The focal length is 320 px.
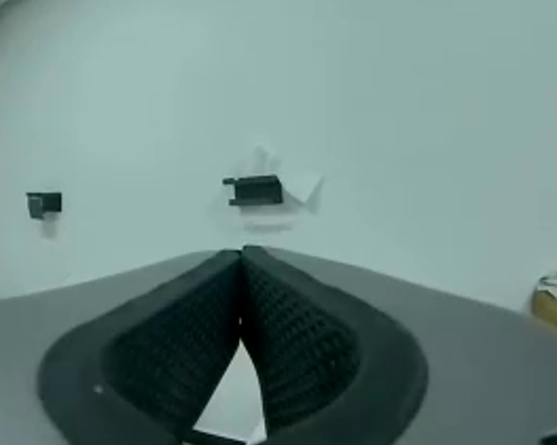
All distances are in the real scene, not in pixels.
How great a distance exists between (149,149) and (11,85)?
4.191 feet

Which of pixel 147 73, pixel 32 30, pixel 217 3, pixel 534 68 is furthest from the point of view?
pixel 32 30

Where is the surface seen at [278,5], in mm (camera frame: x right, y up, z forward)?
(14, 747, 949)

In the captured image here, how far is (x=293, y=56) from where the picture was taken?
968 mm

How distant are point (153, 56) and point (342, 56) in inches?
30.70

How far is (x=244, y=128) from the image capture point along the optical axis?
3.481 ft

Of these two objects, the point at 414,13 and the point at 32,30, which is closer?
the point at 414,13

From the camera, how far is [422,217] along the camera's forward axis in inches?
37.13

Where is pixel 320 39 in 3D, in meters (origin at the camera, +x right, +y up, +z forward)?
(0.153, 0.583, 0.930)

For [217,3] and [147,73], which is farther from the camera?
[147,73]

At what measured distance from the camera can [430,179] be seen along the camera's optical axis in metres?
0.917

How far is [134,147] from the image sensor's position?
1.219 meters

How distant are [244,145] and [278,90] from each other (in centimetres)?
22.2

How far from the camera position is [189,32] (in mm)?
1067

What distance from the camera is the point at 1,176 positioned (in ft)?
5.193

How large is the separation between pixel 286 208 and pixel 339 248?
206mm

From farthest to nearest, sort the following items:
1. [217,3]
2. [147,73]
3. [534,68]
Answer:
[147,73]
[217,3]
[534,68]

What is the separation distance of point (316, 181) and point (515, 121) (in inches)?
24.55

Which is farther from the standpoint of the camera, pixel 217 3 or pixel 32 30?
pixel 32 30

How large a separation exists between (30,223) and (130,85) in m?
0.985

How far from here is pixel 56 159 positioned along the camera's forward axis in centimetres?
138.9

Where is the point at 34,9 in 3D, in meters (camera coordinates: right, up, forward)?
(-1.565, 1.207, 1.373)

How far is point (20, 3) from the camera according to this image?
142.7 cm
